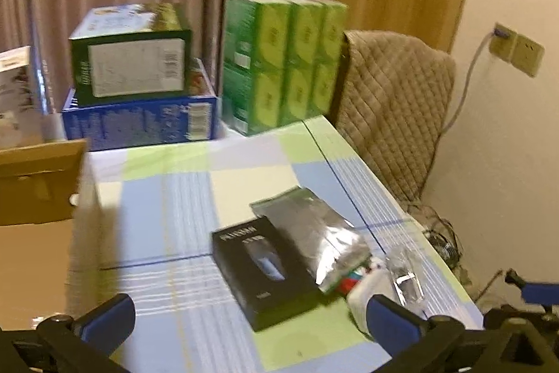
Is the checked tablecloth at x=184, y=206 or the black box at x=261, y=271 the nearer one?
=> black box
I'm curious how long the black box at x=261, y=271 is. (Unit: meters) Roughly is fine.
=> 0.13
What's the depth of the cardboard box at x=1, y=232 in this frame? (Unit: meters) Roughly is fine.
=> 0.43
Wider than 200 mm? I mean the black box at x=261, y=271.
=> nope
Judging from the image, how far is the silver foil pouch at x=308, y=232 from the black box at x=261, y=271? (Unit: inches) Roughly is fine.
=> 3
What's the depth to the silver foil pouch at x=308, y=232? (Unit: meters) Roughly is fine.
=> 0.43
